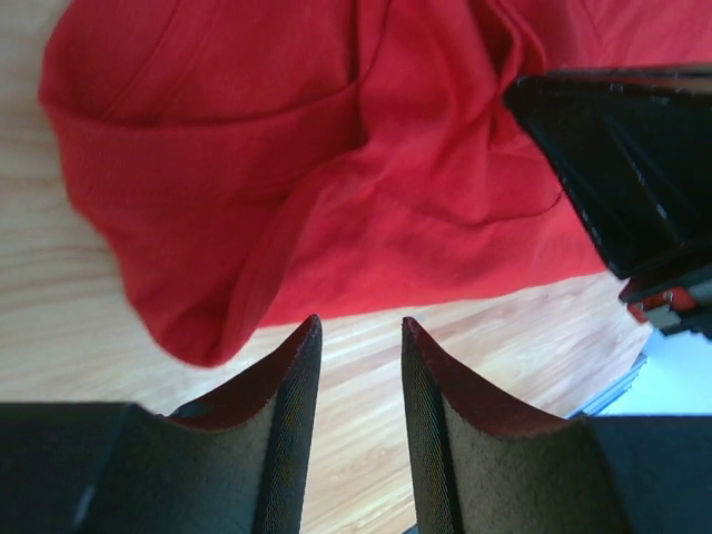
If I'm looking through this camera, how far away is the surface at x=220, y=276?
14.9 cm
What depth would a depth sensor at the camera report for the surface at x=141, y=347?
15.7 cm
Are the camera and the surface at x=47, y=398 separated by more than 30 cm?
Nope
